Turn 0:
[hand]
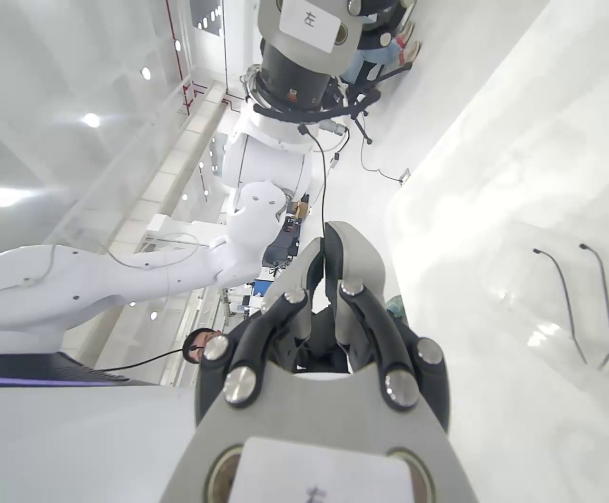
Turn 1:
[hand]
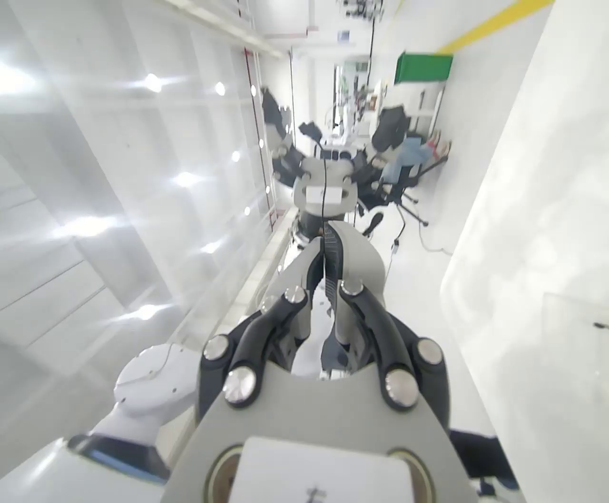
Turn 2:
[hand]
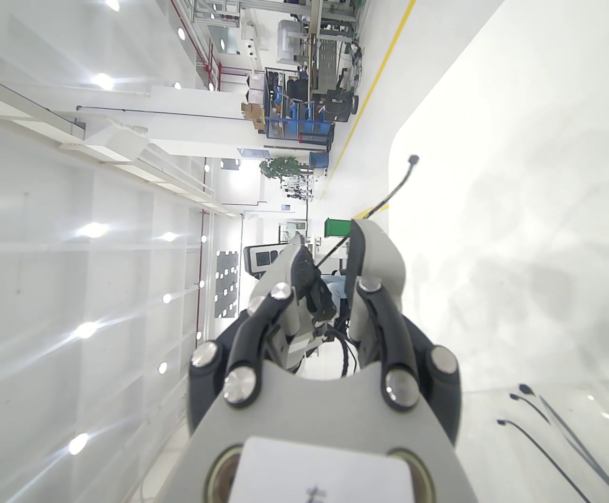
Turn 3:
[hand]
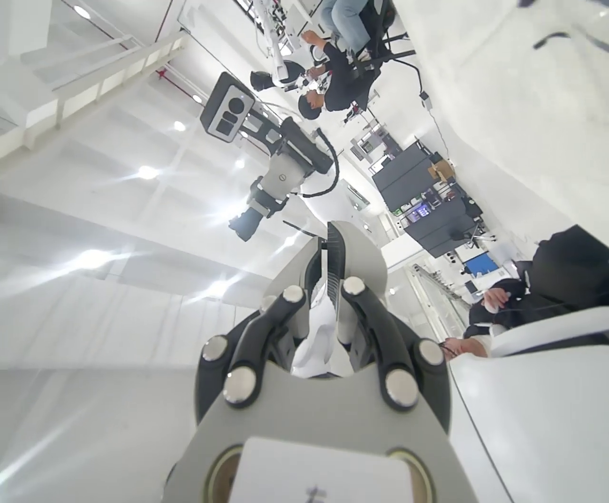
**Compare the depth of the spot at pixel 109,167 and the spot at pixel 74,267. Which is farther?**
The spot at pixel 109,167 is the farther one.

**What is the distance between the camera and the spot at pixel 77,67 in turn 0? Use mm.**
That's 2789 millimetres.

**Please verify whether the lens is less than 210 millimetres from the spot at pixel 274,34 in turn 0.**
yes

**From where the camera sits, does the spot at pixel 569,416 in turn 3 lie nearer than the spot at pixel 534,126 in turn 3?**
no

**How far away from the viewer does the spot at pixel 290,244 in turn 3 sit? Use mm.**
5613 millimetres or so.

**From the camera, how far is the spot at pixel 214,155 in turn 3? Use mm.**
Depth: 5447 millimetres.

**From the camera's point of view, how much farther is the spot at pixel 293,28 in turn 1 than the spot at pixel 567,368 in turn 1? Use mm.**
That's about 5104 millimetres.

